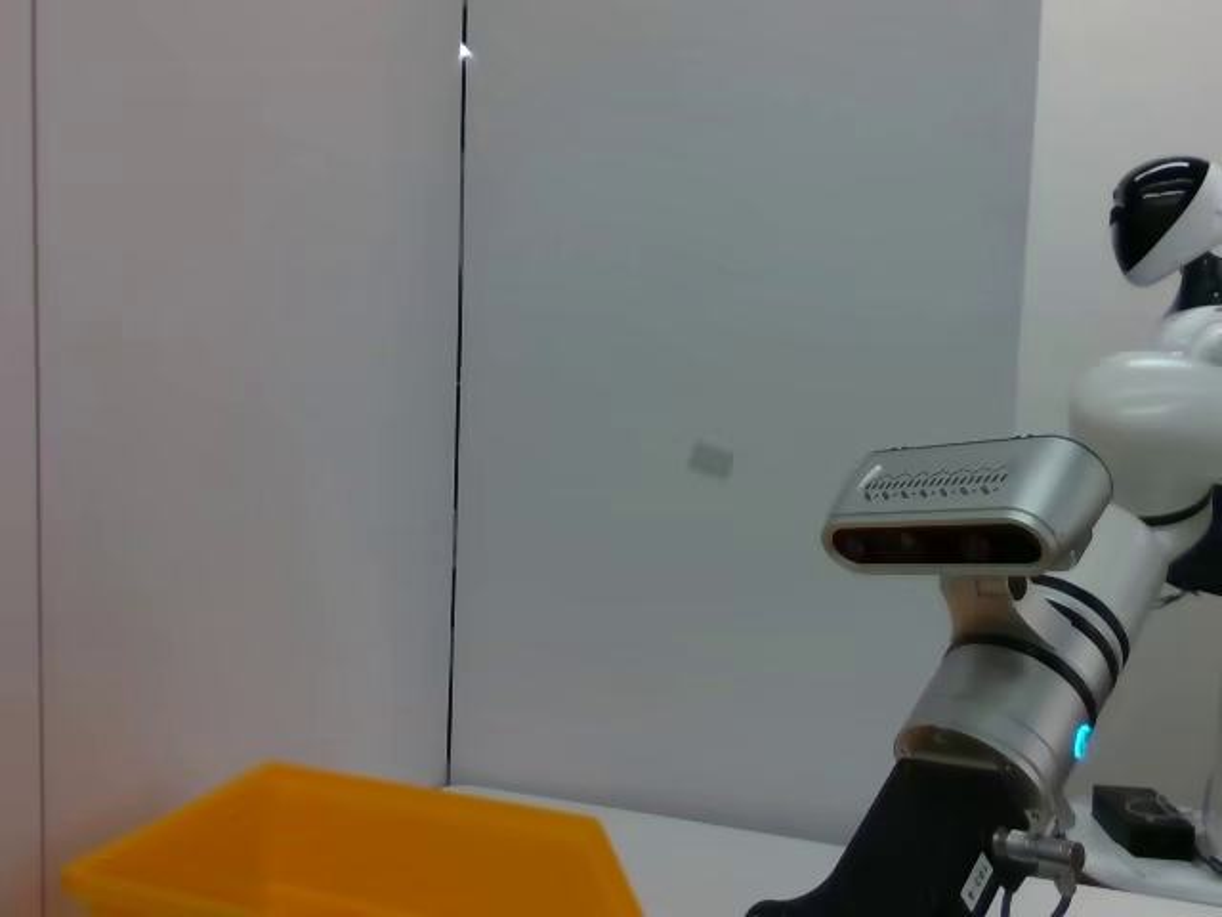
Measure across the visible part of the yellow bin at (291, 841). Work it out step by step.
Actual span ≈ 21.2 cm
Opposite edges: (119, 840), (608, 840)
Apparent span = 608 − 119 = 489 px
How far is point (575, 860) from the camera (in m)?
0.539
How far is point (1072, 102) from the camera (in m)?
2.340
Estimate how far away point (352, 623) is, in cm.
76.6
